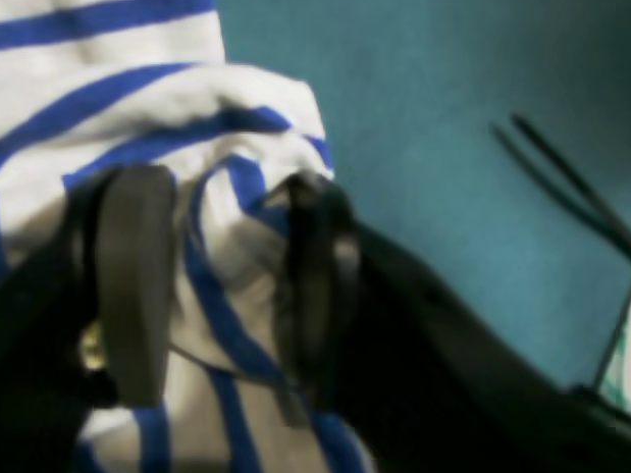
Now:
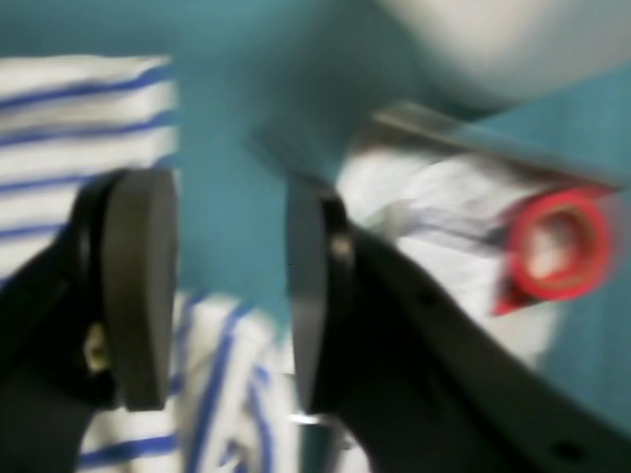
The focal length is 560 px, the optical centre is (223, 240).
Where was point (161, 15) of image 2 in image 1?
out of view
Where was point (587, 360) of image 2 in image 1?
out of view
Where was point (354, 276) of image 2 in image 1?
on the gripper
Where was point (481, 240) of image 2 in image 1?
out of view
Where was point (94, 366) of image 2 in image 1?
on the gripper
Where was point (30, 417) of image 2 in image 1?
on the gripper
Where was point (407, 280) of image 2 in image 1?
on the gripper
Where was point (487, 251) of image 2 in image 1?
out of view
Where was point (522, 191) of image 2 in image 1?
out of view
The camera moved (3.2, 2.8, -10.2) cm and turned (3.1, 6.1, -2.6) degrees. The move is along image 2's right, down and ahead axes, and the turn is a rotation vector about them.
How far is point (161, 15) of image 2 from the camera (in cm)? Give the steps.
Match in image 1: out of view, so can't triangulate
Estimated depth ≈ 21.2 cm
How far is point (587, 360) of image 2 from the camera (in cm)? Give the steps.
Match in image 1: out of view, so can't triangulate
Estimated depth ≈ 26.2 cm
